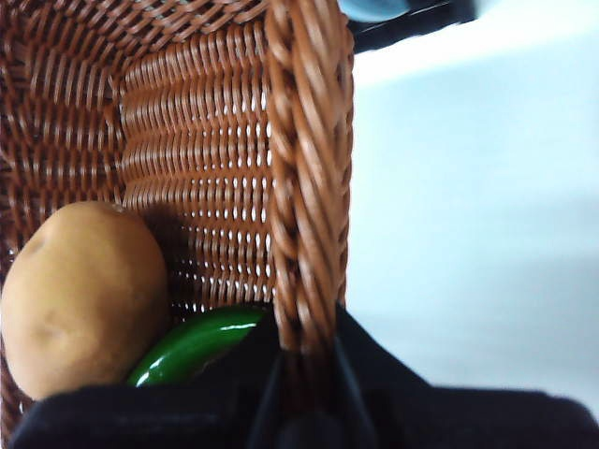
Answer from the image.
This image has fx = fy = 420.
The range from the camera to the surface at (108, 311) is 15.1 cm.
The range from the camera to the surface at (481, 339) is 26.9 cm.
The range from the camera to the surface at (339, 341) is 9.7 cm.
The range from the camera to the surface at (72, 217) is 16.4 cm.
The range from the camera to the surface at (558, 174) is 27.9 cm.
